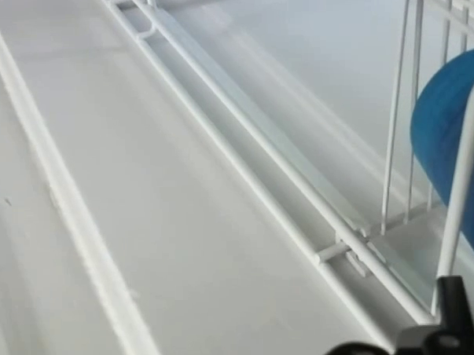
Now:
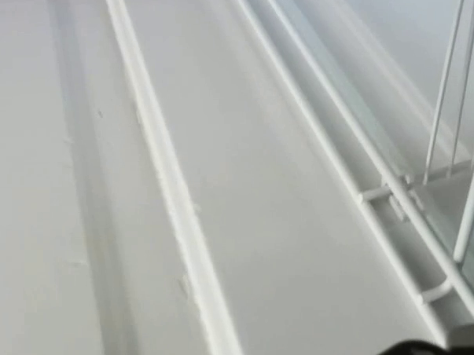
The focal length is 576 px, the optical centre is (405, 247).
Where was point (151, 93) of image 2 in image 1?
[65, 172]
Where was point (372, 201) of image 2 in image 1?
[329, 260]
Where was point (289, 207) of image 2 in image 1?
[239, 279]
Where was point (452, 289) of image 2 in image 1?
hidden
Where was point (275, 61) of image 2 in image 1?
[200, 121]
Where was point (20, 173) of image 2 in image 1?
out of view
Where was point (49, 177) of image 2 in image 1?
out of view
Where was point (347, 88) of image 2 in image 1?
[281, 140]
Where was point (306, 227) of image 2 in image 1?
[261, 298]
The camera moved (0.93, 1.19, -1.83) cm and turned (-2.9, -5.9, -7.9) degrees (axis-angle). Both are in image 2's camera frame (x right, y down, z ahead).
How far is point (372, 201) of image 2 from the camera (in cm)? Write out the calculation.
Match in image 1: (329, 260)
Lens distortion: small
With the camera's turn undone = (329, 260) rotated by (2.9, 5.9, 7.9) degrees = (389, 224)
Shift in y = 224 - 201 = 23 px
Pixels from centre = 224 - 247 = -23 px
Depth = (focal length × move down - pixels from centre × move ahead) / shift = (576 × 1.19 - (-23) × (-1.83)) / 23 = (685.44 - 42.09) / 23 = 643.35 / 23 = 28.0 cm
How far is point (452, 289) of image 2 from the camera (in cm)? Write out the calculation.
Match in image 1: hidden, so can't triangulate
Estimated depth ≈ 25.4 cm
